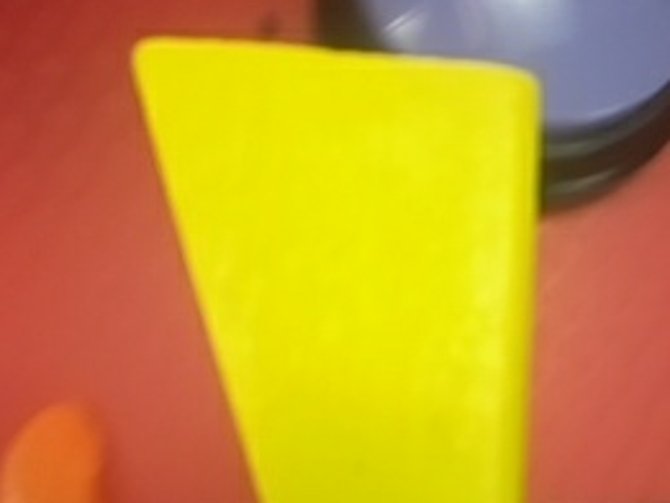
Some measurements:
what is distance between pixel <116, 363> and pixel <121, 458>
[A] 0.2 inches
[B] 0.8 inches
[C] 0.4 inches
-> B
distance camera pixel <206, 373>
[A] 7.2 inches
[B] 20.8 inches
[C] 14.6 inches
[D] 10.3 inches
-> A
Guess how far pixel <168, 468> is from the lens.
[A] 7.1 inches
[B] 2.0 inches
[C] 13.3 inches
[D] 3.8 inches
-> A
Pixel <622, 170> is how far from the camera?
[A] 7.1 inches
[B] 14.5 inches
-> A
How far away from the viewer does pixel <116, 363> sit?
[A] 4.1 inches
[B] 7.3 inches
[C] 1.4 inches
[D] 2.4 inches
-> B
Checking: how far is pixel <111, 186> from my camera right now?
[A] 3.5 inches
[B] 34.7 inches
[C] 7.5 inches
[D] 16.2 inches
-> C
